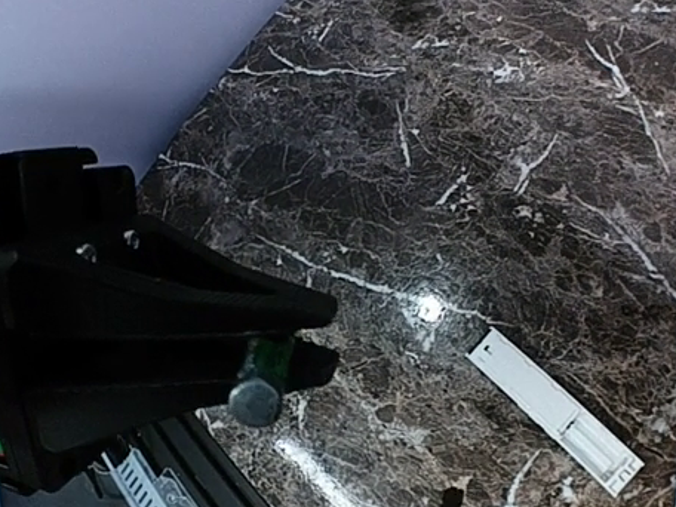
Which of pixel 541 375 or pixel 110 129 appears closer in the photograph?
pixel 541 375

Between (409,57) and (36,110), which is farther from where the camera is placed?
(36,110)

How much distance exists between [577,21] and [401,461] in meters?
0.459

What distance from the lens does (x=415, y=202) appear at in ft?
1.513

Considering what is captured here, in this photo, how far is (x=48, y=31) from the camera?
1.789ft

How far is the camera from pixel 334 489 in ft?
1.246

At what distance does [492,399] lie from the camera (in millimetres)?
358

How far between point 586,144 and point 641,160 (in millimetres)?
51

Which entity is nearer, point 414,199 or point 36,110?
point 414,199

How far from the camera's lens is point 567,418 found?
309 mm

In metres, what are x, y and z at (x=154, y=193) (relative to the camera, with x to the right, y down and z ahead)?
(-0.247, -0.084, 0.657)

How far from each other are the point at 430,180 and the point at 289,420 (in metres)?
0.251

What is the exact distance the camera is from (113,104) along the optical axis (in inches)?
25.83

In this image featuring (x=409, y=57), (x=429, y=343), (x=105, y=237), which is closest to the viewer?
(x=105, y=237)

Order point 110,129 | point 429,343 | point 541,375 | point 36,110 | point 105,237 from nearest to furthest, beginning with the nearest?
point 105,237
point 541,375
point 429,343
point 36,110
point 110,129

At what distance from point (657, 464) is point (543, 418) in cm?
9.2

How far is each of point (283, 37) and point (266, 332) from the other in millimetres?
643

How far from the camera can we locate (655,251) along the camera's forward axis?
0.343 meters

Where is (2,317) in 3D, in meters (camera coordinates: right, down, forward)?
(-0.080, 0.015, 0.102)

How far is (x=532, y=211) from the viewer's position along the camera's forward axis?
1.329 feet

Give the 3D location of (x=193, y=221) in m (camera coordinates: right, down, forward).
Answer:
(-0.173, -0.039, 0.593)

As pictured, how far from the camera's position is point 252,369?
98 mm

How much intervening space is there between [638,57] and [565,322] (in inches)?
10.76
